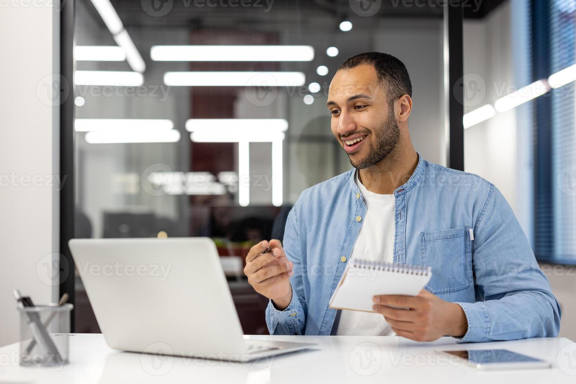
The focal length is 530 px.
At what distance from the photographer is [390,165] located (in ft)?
5.66

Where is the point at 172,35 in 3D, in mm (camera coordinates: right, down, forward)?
(-521, -707, 2375)

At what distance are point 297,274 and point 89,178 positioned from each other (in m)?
1.17

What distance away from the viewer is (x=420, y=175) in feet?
5.52

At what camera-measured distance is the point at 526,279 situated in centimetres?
138

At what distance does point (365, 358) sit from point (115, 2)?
2.03 metres

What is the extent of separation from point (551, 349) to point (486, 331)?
0.14 m

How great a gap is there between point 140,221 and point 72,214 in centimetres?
29

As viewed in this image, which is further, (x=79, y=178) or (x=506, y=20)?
(x=506, y=20)

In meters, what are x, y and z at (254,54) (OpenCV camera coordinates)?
(-0.15, -0.62, 2.37)

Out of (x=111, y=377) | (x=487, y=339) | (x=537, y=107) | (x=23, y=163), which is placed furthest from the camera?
(x=537, y=107)

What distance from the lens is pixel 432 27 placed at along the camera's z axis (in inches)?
92.4

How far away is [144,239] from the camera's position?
0.94 metres

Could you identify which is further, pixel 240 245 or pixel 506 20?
pixel 506 20

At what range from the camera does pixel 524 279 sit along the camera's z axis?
4.52ft

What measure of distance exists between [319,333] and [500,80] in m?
2.37

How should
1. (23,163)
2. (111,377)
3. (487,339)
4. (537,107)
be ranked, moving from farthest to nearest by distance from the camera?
(537,107), (23,163), (487,339), (111,377)

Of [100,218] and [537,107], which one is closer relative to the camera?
[100,218]

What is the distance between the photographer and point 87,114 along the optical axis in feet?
7.77

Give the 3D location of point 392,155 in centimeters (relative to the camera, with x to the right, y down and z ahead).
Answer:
(34, -12, 174)

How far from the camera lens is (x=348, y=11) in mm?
2373

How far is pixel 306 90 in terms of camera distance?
7.69 feet

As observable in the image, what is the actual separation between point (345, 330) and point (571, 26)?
91.9 inches
